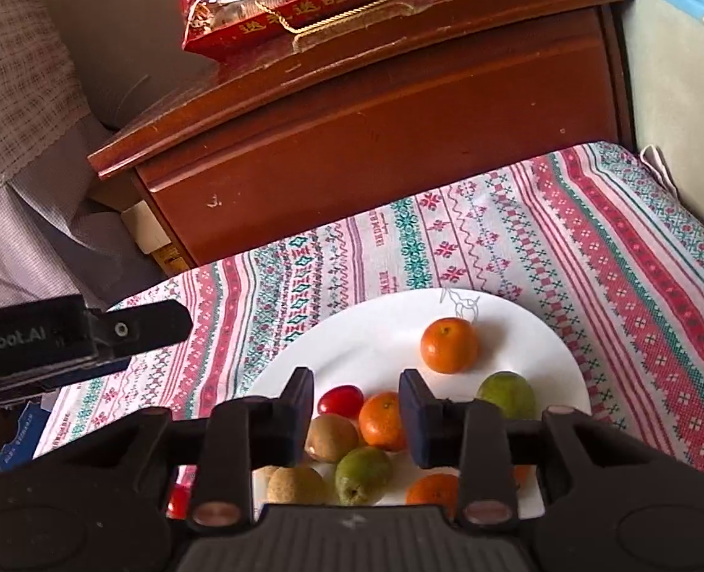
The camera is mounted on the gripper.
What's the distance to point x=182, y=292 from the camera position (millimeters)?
Approximately 421 millimeters.
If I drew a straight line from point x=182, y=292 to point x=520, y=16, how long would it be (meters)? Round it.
Approximately 0.38 meters.
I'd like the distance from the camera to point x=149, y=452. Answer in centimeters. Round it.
Approximately 7 centimeters.
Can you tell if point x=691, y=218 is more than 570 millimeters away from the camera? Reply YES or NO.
NO.
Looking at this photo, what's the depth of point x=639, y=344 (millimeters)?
Approximately 213 millimeters.
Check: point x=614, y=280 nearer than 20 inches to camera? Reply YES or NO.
YES.
